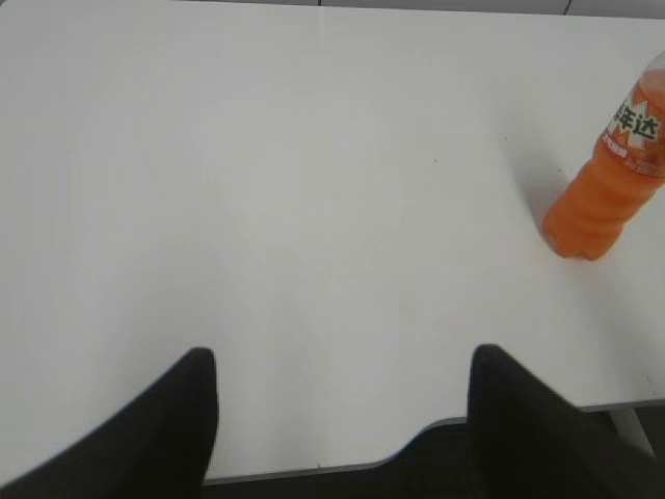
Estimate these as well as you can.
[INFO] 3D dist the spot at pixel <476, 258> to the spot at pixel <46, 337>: 0.323 metres
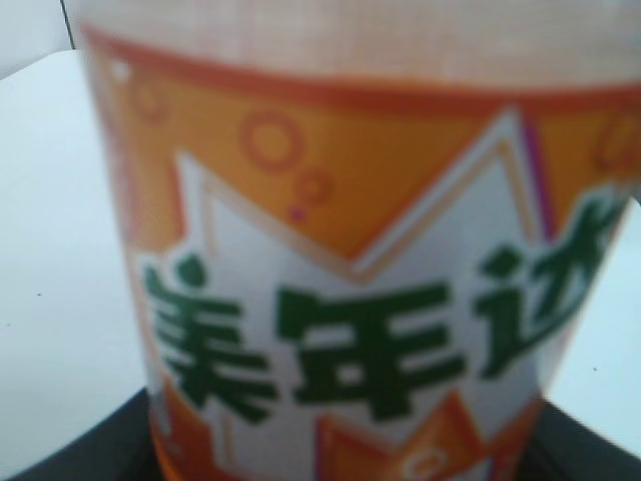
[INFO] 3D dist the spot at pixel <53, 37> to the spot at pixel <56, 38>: 0.005 metres
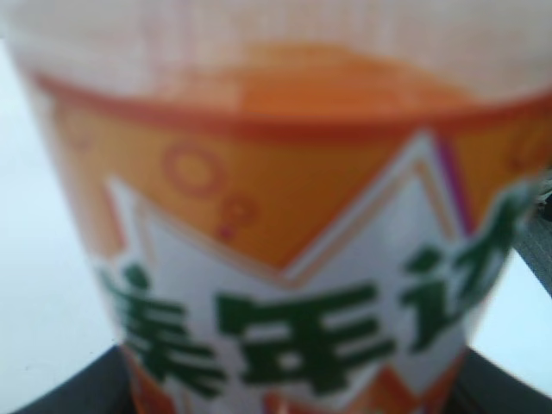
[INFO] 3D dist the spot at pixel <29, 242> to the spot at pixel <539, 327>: 0.228 metres
